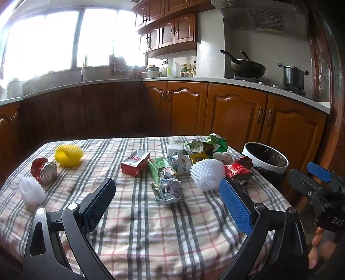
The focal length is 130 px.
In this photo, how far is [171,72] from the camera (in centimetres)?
150.7

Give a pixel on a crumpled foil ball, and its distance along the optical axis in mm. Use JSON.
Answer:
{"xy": [169, 191], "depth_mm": 240}

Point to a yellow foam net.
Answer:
(68, 154)

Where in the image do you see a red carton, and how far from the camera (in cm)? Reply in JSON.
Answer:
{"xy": [134, 163], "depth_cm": 33.3}

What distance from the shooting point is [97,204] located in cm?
7.6

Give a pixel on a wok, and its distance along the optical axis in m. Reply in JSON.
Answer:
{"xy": [247, 67], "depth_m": 0.769}

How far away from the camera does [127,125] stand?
1600 mm

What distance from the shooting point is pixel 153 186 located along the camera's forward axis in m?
0.249

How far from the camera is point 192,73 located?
1386 millimetres

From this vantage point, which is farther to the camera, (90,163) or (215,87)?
(215,87)

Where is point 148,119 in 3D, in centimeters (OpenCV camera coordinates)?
(-21.6, -27.2, 161.1)

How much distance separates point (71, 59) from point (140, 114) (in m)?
1.429

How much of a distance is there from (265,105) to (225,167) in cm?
64.3

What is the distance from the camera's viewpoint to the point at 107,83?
1.249 metres

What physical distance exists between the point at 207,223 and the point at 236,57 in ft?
5.094

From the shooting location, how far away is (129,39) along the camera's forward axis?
176.7 centimetres

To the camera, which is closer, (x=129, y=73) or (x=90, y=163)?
(x=90, y=163)

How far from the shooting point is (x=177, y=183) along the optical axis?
243 millimetres

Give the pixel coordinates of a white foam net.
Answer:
(207, 174)

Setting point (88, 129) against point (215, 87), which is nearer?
point (215, 87)

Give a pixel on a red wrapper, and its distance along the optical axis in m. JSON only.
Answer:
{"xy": [237, 171], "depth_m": 0.272}

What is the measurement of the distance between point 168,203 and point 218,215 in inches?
3.95

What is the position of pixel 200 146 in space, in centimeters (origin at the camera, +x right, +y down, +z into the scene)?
(9.5, 1.3, 35.2)
